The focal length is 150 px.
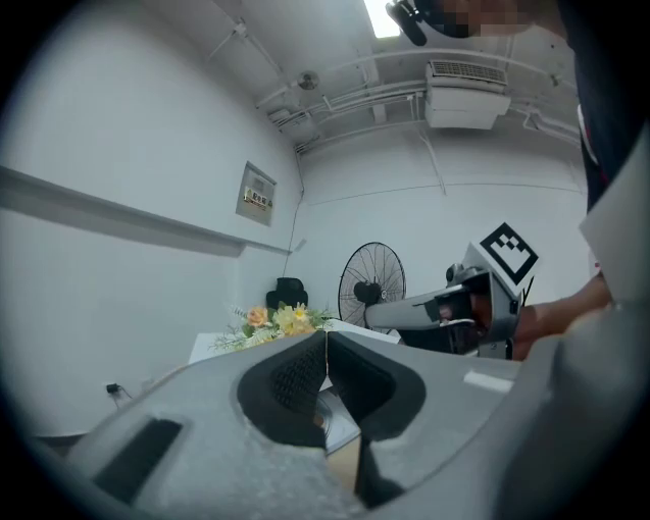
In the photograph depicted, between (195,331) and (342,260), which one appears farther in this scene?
(342,260)

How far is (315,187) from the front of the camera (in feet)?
6.523

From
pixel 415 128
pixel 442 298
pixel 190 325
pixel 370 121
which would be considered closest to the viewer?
pixel 442 298

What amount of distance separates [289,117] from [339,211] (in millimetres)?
1349

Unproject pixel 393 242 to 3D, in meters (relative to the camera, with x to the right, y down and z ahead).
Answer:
(0.715, -0.186, 1.528)

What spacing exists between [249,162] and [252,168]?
7.8cm

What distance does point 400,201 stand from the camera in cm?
154.2

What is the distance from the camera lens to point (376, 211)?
5.381ft

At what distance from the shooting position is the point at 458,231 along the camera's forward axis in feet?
4.159

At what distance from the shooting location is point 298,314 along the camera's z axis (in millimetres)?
246

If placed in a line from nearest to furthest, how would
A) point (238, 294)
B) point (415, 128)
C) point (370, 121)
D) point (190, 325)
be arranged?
point (190, 325) < point (238, 294) < point (415, 128) < point (370, 121)

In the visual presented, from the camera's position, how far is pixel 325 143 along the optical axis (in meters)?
1.941

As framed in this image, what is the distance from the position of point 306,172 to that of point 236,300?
75.21 inches

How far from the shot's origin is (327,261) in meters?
1.801

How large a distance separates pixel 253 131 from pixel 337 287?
76.24 inches

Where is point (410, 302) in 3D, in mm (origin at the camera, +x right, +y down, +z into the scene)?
(80, 40, 131)

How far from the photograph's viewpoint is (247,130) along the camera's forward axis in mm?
1170

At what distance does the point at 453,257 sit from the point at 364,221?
100.9 cm

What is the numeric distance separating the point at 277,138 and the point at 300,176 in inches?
24.84

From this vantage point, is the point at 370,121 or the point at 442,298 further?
the point at 370,121

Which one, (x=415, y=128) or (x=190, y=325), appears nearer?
(x=190, y=325)

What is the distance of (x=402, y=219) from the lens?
1.515 m

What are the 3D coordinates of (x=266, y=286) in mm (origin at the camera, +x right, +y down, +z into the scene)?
(-612, 275, 1558)
